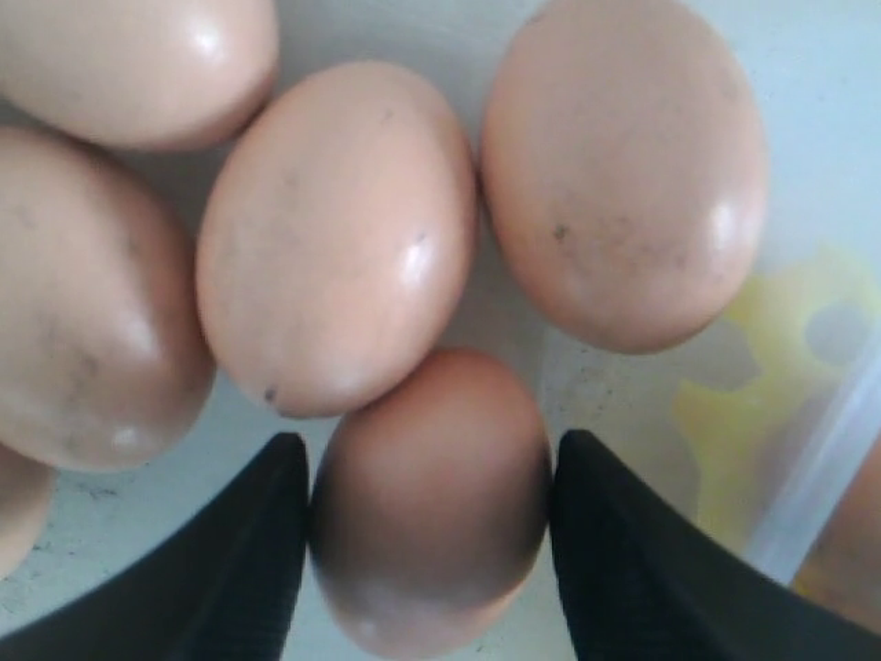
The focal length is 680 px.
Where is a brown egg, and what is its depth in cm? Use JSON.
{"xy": [625, 168], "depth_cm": 9.1}
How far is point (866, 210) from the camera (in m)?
0.14
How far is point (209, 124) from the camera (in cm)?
10.1
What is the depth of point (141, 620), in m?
0.07
